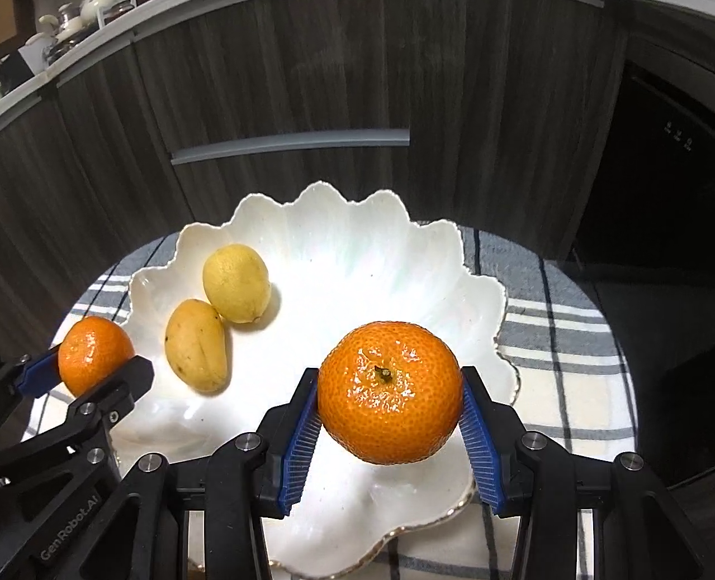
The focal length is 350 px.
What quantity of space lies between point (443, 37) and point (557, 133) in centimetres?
29.6

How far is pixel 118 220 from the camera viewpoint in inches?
35.86

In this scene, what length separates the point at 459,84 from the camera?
1.739ft

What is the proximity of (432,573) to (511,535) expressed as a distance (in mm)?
53

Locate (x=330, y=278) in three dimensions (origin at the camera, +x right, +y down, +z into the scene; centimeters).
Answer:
(-2.3, -1.0, 29.2)

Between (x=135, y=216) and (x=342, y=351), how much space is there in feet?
3.537

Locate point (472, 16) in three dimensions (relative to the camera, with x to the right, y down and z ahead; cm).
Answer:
(18.2, -46.7, 42.4)

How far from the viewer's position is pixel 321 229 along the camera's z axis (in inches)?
11.45

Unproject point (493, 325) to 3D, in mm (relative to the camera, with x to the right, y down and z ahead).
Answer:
(78, 21, 188)

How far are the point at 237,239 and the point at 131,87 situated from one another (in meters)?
0.674

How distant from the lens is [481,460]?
7.5cm

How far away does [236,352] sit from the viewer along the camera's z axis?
0.263 m

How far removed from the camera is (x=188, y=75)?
565 millimetres

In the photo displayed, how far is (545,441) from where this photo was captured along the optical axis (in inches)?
2.59

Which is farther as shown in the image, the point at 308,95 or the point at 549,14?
the point at 308,95

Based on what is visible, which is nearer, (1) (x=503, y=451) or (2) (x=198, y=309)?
(1) (x=503, y=451)

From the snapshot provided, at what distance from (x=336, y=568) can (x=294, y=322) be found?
194 millimetres

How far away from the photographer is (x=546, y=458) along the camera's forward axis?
0.061 meters

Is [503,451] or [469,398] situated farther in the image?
[469,398]

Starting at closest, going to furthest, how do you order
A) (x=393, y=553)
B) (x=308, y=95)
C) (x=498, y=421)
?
1. (x=498, y=421)
2. (x=393, y=553)
3. (x=308, y=95)

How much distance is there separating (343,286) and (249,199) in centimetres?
11.4

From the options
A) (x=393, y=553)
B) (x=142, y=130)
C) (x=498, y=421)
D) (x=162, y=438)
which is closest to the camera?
(x=498, y=421)

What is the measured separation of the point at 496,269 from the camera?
29.7cm
